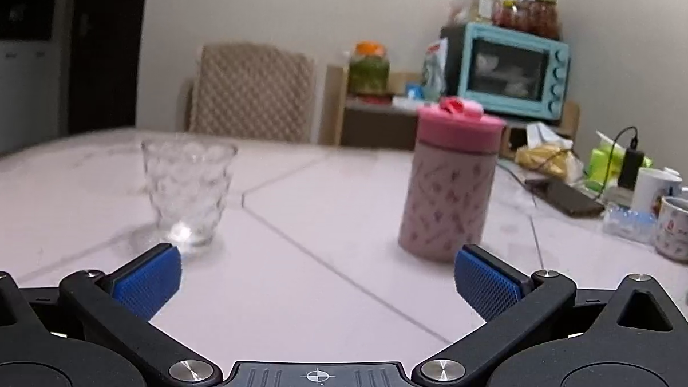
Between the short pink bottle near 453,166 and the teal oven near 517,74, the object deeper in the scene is the teal oven.
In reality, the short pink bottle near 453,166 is 79 mm wide.
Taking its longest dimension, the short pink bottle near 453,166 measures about 154 mm.
